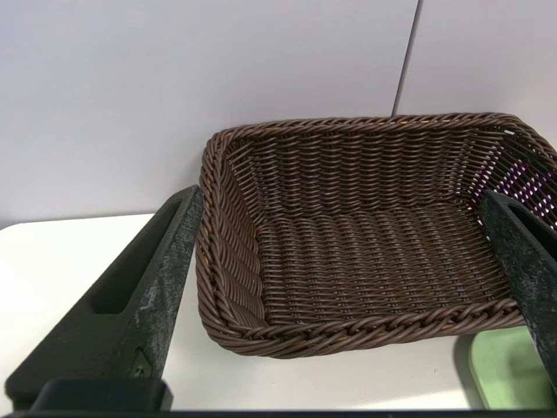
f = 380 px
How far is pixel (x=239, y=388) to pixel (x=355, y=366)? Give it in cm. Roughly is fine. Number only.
9
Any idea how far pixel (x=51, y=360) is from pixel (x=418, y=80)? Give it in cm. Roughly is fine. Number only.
32
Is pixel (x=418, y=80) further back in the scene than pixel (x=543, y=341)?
Yes.
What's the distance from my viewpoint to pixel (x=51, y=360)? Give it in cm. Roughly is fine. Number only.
7
